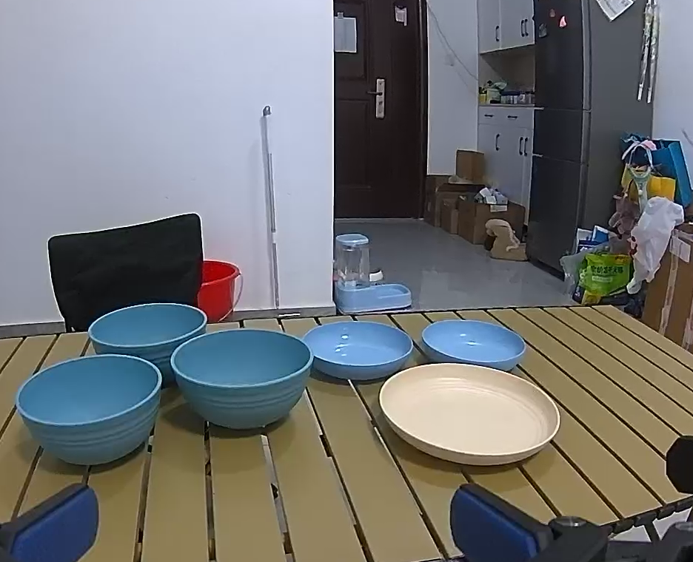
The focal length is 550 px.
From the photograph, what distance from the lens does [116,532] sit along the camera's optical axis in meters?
0.39

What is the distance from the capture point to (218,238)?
2.00 m

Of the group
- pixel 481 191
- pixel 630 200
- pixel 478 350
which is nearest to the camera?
pixel 478 350

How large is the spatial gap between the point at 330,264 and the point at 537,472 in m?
1.65

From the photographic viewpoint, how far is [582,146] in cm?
278.2

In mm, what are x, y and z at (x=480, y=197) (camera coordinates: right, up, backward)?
(1007, 639, -4044)

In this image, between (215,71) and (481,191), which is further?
(481,191)

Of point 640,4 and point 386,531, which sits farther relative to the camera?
point 640,4

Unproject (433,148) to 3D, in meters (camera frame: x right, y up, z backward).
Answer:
(0.735, 1.113, -4.509)

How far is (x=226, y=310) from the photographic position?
6.078ft

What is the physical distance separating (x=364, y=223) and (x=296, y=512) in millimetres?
3971

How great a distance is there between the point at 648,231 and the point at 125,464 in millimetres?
2216

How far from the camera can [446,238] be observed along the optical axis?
391.8cm

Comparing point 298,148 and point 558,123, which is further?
point 558,123

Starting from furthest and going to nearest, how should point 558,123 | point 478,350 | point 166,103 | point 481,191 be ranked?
point 481,191
point 558,123
point 166,103
point 478,350

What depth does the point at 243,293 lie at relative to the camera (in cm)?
208.1

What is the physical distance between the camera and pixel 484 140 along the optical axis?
4391mm

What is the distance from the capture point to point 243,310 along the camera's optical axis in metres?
2.10

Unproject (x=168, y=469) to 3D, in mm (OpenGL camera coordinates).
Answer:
(-168, -178, -484)

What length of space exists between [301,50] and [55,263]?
122.4cm

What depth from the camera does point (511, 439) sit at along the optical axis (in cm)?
55.5

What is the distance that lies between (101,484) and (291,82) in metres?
1.71

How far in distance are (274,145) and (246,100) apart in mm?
193
